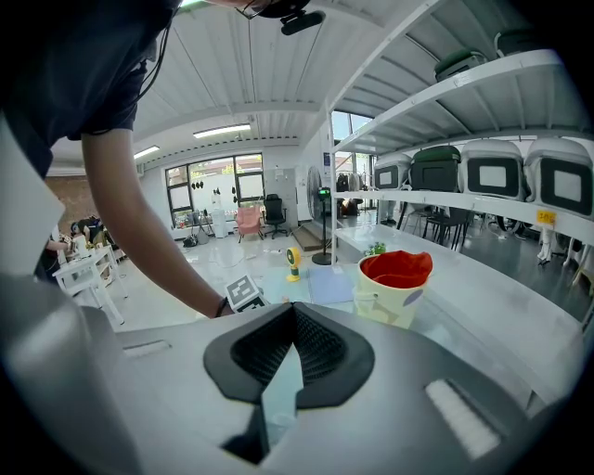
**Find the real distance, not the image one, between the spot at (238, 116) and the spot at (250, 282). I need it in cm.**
About 355.5 centimeters

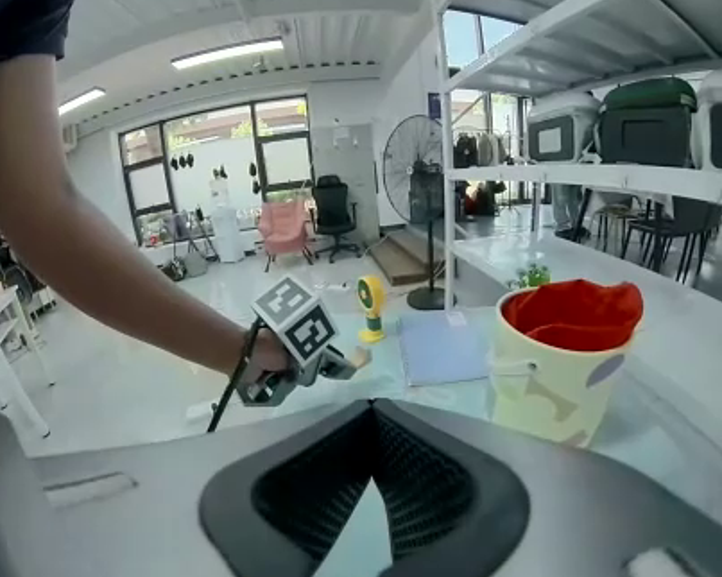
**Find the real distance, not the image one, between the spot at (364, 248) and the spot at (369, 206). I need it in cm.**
About 64.4 centimeters

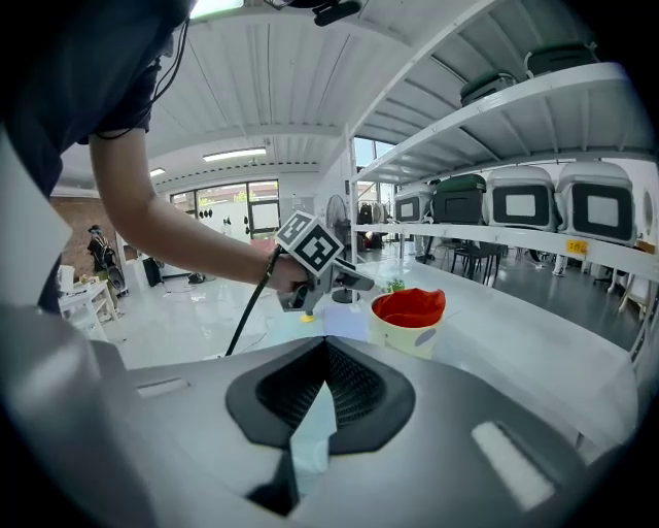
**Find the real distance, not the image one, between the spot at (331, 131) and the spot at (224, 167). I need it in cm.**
About 305.8 centimeters

